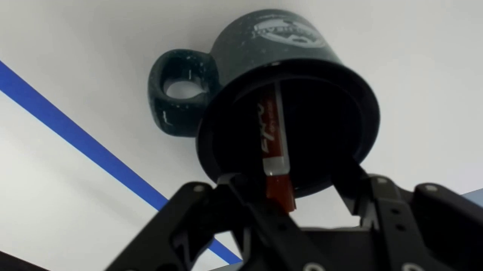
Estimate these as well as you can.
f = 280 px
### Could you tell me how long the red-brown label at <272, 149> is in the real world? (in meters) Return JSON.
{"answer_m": 0.04}

